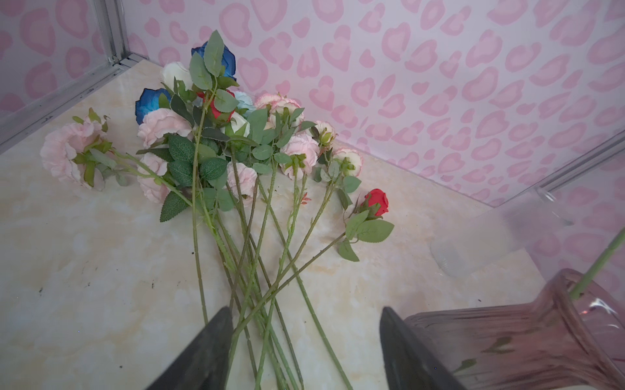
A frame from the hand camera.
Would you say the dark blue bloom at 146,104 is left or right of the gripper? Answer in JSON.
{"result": "left"}
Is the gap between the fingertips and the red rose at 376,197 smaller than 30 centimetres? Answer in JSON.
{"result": false}
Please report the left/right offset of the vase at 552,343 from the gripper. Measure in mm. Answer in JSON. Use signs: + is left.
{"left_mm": -207}
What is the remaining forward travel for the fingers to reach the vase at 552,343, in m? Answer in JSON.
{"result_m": 0.047}
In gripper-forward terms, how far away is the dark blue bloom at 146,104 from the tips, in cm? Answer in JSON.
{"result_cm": 32.0}
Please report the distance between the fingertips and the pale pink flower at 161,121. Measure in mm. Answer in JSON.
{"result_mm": 303}
